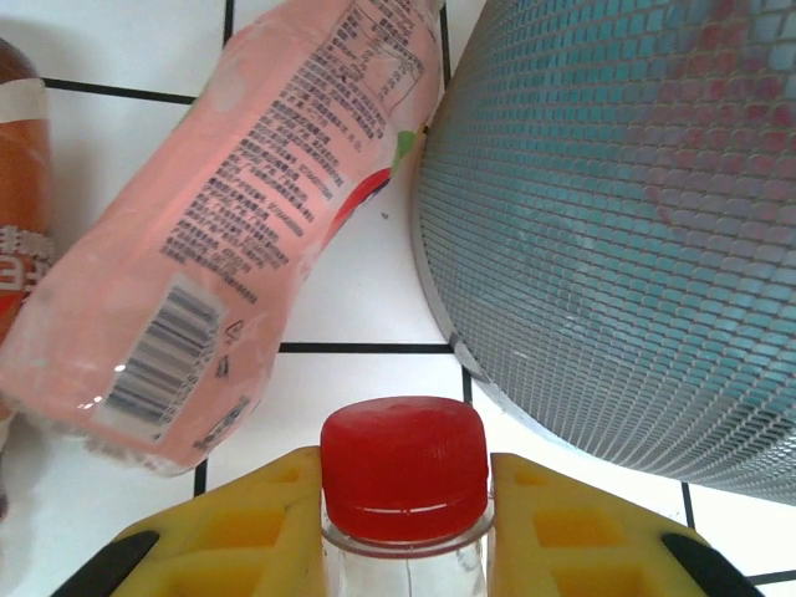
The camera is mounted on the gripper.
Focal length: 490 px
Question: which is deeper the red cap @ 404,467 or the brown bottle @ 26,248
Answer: The brown bottle

